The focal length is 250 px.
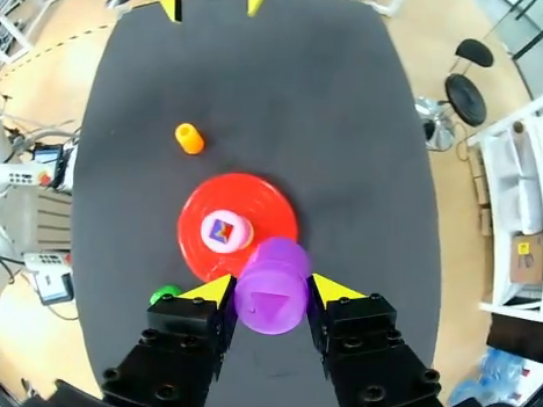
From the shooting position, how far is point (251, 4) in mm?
199

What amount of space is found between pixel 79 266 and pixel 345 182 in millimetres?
489

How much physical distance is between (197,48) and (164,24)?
138 mm

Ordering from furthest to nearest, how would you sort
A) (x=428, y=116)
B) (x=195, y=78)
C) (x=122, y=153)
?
(x=428, y=116) → (x=195, y=78) → (x=122, y=153)

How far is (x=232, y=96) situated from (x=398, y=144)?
11.89 inches

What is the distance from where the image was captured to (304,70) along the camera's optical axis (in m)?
0.40

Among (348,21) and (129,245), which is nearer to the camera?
(129,245)

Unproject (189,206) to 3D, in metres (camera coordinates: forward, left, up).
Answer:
(0.336, 0.116, -0.006)

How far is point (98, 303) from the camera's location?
0.33 meters

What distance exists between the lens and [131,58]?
392 mm

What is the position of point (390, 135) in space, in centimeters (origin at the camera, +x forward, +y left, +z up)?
(38.6, -21.0, 12.0)

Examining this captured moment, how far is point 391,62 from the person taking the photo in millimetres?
413

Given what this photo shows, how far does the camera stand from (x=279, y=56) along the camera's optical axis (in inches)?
15.85

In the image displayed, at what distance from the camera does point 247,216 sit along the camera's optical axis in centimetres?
33.5

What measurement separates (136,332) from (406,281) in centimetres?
45.9

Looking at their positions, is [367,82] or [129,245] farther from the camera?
[367,82]

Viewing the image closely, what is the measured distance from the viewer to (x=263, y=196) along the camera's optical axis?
34.2cm

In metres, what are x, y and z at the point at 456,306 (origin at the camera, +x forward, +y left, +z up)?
(1.044, -1.074, -0.632)

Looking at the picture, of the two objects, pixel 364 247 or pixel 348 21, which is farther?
pixel 348 21

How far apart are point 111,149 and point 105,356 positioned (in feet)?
1.27

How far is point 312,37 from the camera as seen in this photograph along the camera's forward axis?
0.41 meters

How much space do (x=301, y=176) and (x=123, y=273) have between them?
0.33 metres

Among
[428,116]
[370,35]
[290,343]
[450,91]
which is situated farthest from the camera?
[428,116]
